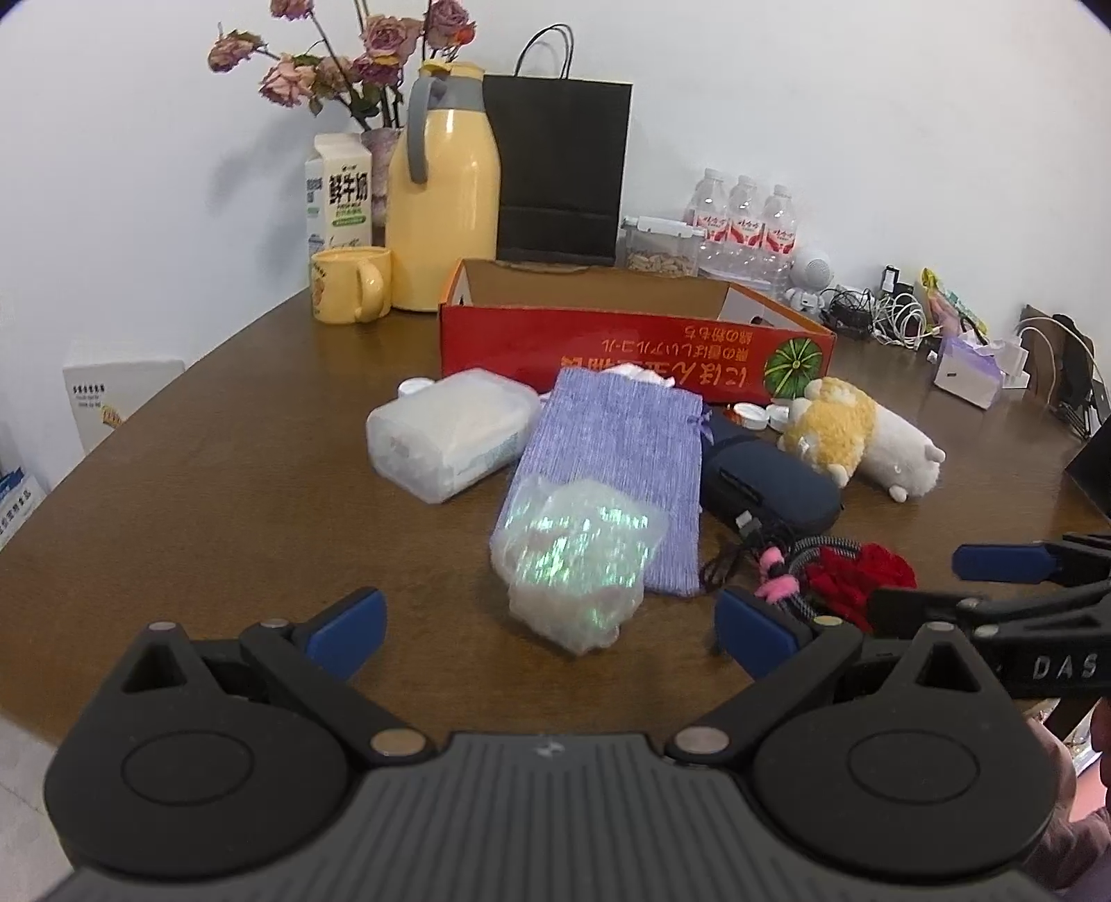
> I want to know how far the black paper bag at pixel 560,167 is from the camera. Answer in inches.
Maybe 25.2 inches.
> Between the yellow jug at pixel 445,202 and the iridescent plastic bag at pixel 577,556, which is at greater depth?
I'd go with the yellow jug.
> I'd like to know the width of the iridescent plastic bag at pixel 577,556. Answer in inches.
Looks like 2.2 inches.
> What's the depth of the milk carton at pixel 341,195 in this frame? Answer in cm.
I'd say 57.8 centimetres.
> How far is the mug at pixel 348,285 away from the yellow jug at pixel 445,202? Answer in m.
Roughly 0.145 metres in a straight line.
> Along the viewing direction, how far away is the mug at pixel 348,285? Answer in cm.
Roughly 51.7 centimetres.
